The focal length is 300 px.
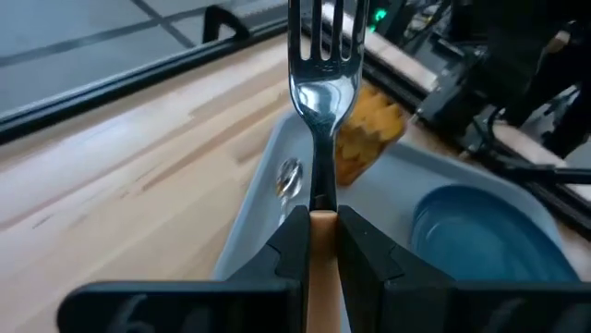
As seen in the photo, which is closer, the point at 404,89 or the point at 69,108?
the point at 69,108

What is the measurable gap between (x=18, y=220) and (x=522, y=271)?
1.973ft

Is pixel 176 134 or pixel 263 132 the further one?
pixel 263 132

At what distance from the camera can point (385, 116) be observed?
350mm

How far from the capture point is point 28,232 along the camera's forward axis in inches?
11.40

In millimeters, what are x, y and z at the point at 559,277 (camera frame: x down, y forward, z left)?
(144, 394, -348)

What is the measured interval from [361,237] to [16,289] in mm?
334

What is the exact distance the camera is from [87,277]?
0.28 m

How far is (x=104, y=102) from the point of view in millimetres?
396

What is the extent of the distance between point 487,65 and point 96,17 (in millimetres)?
2188

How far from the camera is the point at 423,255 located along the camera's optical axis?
383 mm

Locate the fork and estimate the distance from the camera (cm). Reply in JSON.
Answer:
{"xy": [323, 88], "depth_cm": 11.2}

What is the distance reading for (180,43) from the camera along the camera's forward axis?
1.88 metres

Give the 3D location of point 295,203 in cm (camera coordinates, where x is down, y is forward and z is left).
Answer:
(4.4, 38.7, 0.2)

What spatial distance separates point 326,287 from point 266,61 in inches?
20.22

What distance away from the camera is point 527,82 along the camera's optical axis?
42.4 cm

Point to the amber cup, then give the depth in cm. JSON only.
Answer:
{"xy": [369, 139], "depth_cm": 33.6}

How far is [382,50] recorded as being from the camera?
67.5cm

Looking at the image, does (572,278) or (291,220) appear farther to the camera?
(572,278)
